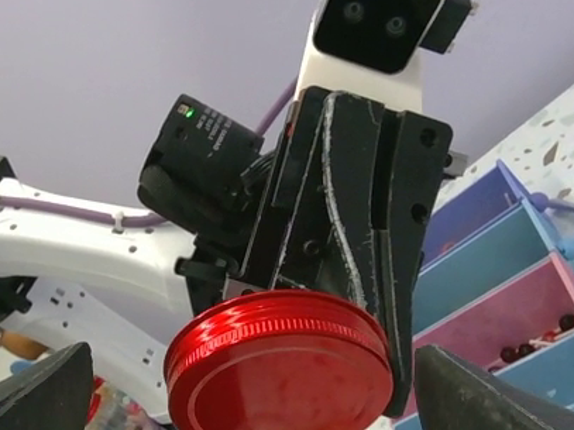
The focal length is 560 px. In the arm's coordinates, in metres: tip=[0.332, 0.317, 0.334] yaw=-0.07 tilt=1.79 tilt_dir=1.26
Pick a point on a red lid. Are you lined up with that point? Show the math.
Red lid: at (278, 375)
Where the gripper would land, going straight down: below the picture
Gap right in the picture ~ 0.007 m
Gap up in the picture ~ -0.012 m, ignoring height (the point only appears above the landing spot because of the viewpoint)
Picture right, in the arm's axes = (cos(yaw), sin(yaw)) = (cos(-0.07), sin(-0.07)) = (0.998, -0.070)
Picture up, in the arm's axes = (-sin(yaw), cos(yaw)) = (0.070, 0.998)
Move = gap right * picture right + gap up * picture up = 0.007 * (0.998, -0.070) + (-0.012) * (0.070, 0.998) = (0.006, -0.012) m
Goal = tip + move = (0.332, 0.317) + (0.006, -0.012) = (0.338, 0.305) m
Length of the move = sqrt(0.006**2 + (-0.012)**2) = 0.013 m
Lined up (within 0.02 m)? 0.013 < 0.02, so yes
